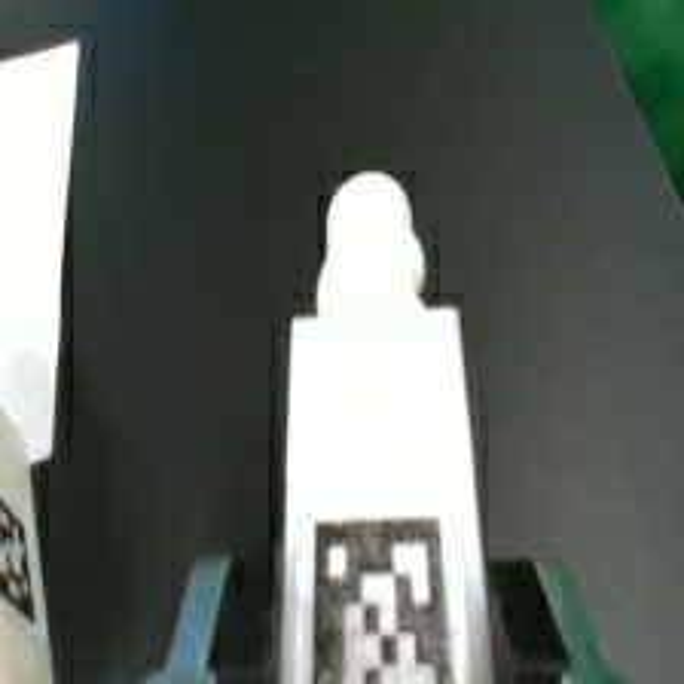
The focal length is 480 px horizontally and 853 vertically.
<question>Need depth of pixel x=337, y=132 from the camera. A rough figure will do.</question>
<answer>21 centimetres.</answer>
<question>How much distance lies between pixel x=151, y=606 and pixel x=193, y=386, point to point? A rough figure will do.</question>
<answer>4 centimetres.</answer>
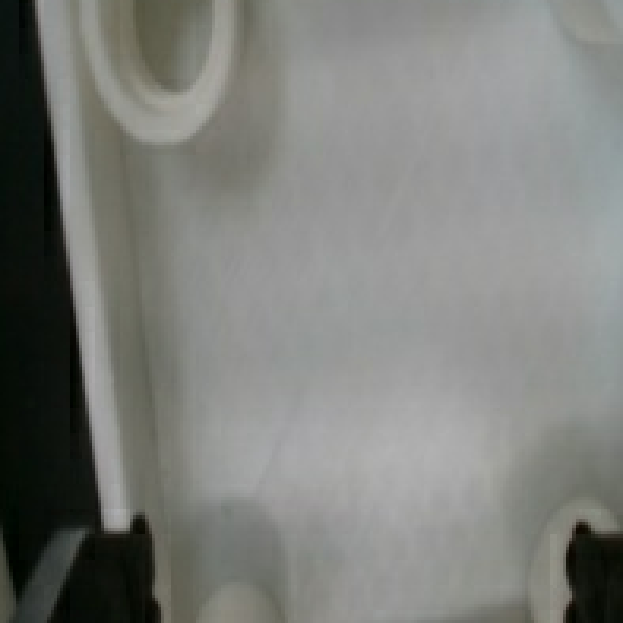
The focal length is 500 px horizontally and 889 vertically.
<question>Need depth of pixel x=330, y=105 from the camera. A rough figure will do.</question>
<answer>14 centimetres.</answer>
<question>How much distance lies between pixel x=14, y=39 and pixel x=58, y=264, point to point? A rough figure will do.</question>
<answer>3 centimetres.</answer>
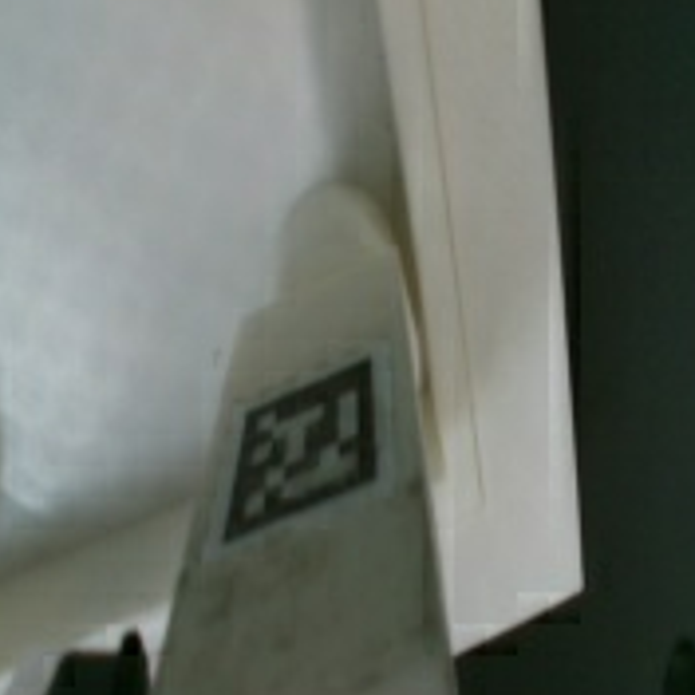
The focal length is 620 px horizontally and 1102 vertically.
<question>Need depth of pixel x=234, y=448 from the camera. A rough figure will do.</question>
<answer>9 centimetres.</answer>
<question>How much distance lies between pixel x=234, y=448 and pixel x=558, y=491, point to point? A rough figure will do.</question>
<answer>7 centimetres.</answer>
